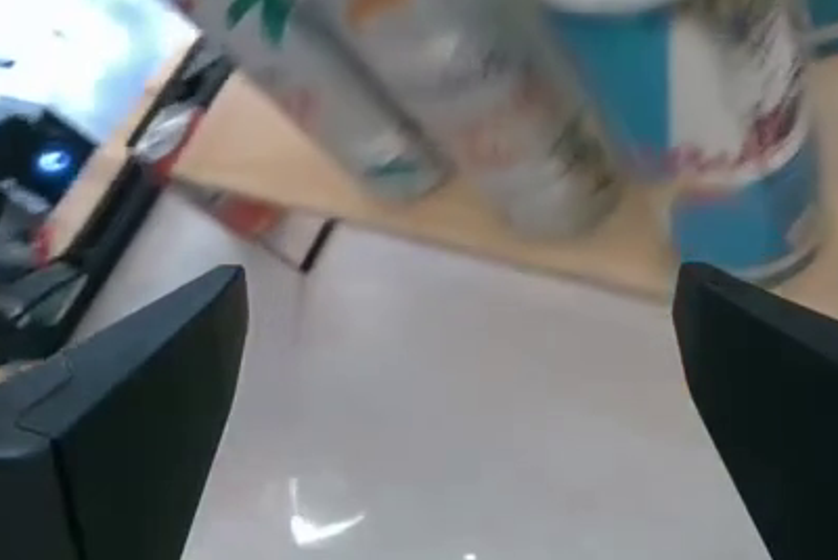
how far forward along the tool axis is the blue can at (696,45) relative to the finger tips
4.9 centimetres

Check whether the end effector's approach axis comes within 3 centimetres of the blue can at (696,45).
nope

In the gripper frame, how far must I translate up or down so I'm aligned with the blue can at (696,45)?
up: 3.3 centimetres

